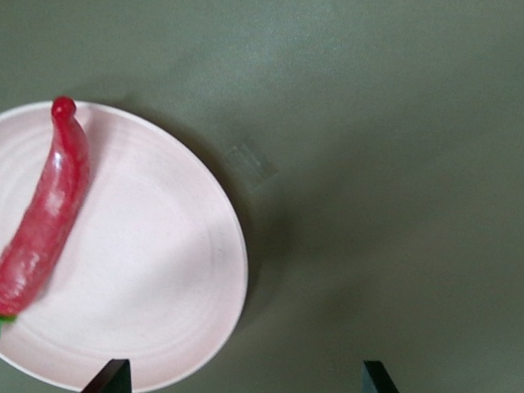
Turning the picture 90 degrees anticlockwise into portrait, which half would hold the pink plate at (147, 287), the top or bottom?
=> bottom
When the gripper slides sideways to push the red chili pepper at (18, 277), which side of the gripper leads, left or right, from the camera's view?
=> left
